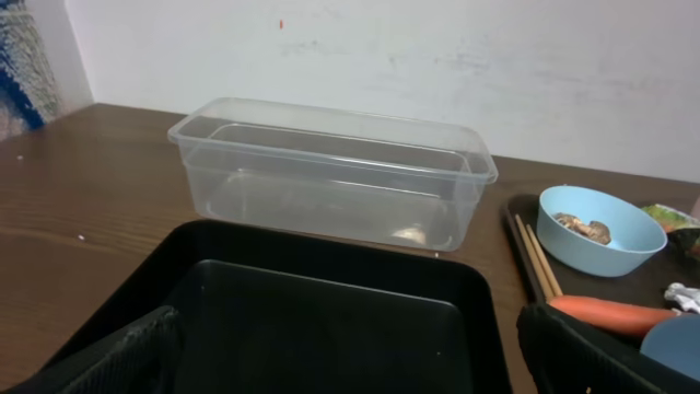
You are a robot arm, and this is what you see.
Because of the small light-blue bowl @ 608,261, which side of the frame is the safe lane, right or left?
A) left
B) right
A
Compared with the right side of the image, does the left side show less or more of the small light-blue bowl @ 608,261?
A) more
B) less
B
